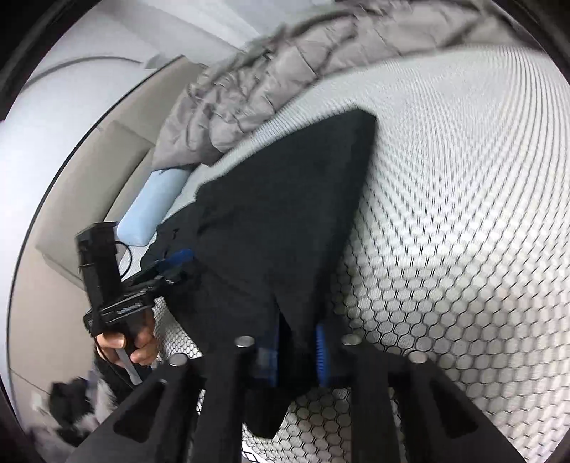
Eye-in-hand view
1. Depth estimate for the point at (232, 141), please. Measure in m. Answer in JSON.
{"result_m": 0.628}
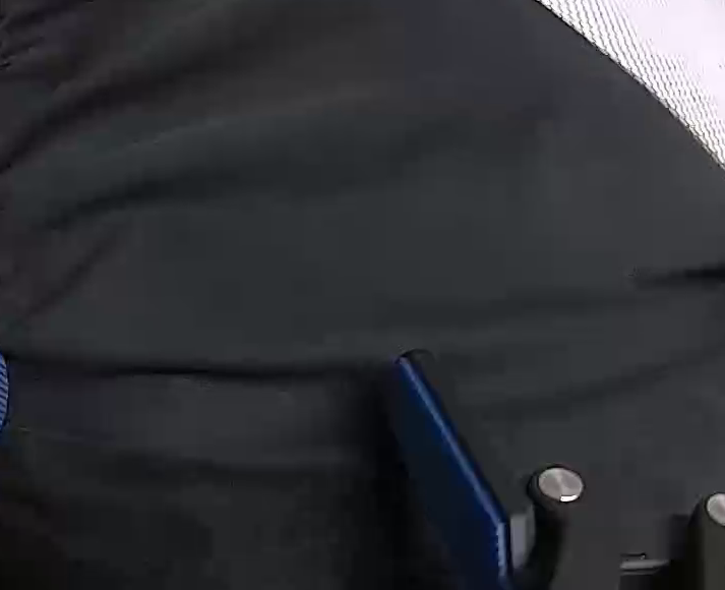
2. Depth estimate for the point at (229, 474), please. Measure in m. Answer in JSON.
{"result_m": 0.136}
